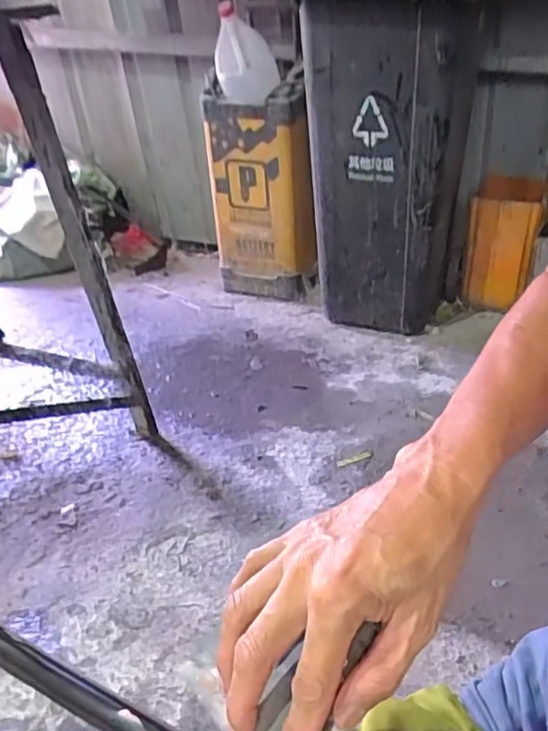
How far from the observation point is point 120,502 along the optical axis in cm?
120.8

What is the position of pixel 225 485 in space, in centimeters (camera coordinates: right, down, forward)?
(-9.5, 26.3, 123.0)

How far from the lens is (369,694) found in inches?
9.27

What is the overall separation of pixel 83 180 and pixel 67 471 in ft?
4.996

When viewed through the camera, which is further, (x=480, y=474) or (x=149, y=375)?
(x=149, y=375)

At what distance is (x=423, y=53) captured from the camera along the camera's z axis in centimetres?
151.0

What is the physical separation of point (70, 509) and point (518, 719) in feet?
3.305

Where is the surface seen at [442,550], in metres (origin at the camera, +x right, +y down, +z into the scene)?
(0.078, 0.086, 0.252)

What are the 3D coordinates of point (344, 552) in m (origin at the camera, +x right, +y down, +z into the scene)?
(0.033, 0.086, 0.252)

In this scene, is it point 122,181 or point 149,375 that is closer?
point 149,375

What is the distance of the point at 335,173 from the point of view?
1702mm

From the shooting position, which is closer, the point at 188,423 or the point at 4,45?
the point at 4,45

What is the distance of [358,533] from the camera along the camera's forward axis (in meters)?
0.258

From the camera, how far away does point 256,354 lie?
68.48 inches

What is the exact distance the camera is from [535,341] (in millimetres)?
357

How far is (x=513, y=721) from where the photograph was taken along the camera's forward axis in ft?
1.221

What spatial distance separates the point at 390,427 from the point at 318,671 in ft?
3.852

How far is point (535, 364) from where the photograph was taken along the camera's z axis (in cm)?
34.4

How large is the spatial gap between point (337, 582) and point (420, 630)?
0.046 m

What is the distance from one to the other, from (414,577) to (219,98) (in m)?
1.920

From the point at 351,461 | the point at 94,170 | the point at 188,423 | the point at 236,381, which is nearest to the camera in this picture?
the point at 351,461

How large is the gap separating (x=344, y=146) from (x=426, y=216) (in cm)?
27.6

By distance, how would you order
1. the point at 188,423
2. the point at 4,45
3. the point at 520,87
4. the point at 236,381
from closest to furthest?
the point at 4,45
the point at 188,423
the point at 236,381
the point at 520,87
